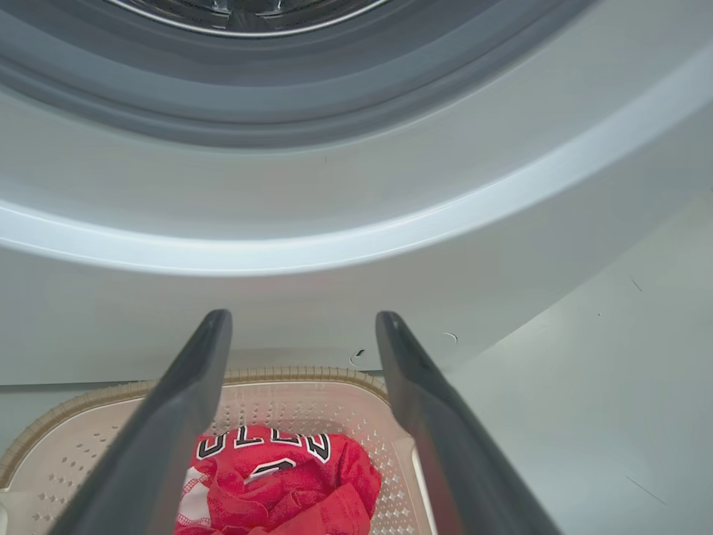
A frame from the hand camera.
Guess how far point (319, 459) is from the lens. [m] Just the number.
0.278
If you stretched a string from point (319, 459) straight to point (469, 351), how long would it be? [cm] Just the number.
20.7
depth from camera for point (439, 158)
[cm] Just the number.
18.7
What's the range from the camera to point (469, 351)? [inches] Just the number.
16.2
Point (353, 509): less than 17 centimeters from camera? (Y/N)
N
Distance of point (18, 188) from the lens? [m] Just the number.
0.145
